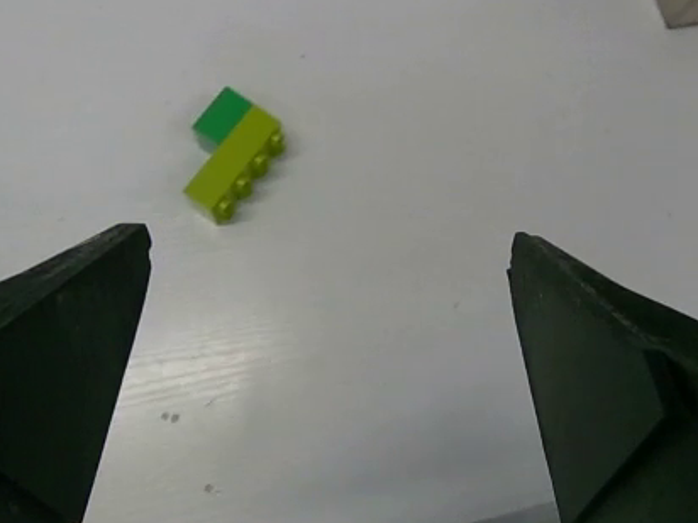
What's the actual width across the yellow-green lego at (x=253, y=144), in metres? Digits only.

0.030

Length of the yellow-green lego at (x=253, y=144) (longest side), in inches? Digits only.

2.5

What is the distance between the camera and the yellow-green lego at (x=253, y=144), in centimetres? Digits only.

36.6

